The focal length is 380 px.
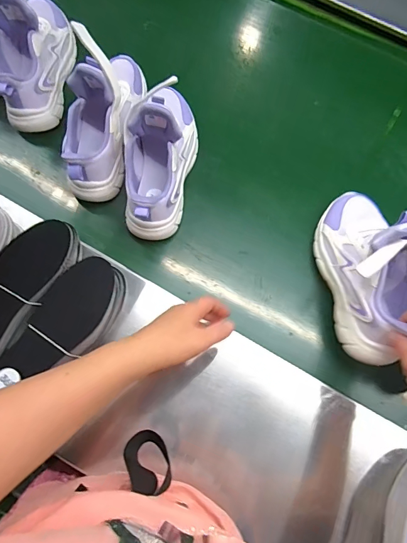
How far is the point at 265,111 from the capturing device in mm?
610

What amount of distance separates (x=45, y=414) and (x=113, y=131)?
0.37 metres

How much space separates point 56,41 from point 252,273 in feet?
1.52

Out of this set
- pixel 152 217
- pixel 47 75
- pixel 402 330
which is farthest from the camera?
pixel 47 75

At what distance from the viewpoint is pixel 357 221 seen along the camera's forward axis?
49.9 centimetres

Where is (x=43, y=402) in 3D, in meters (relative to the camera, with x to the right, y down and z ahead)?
(-0.127, 0.103, 0.296)

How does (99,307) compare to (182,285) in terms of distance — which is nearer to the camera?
(99,307)

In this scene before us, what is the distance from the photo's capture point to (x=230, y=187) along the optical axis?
57.2cm

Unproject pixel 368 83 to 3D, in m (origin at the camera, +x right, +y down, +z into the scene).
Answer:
(0.270, -0.307, 0.616)

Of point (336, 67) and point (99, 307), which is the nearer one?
point (99, 307)

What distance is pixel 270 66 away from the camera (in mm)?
627

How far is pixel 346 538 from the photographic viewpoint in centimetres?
48.6

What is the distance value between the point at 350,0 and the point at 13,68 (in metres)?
0.58

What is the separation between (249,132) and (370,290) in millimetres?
320

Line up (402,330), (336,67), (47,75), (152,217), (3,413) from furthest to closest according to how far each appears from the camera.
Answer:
(336,67) > (47,75) > (152,217) > (402,330) > (3,413)

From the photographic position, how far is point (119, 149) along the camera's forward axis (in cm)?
52.7

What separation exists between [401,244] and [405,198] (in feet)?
0.67

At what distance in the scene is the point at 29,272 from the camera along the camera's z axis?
1.520 ft

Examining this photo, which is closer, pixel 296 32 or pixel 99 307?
pixel 99 307

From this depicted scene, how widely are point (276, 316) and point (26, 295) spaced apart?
32.6 cm

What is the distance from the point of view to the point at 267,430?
66.3 centimetres

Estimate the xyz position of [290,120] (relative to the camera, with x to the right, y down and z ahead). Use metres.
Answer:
(0.140, -0.243, 0.605)

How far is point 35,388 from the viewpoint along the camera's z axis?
0.30 metres
